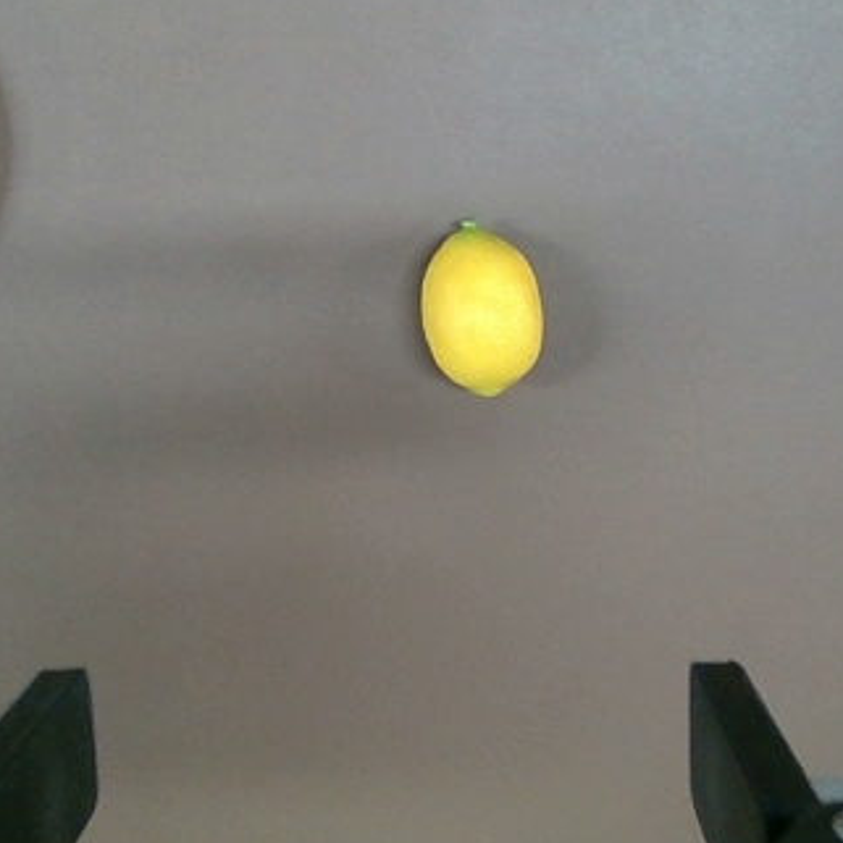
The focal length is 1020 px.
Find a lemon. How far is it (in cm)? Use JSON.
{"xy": [481, 298], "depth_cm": 51.1}
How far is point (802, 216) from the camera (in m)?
0.554
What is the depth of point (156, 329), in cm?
59.0
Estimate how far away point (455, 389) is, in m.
0.585
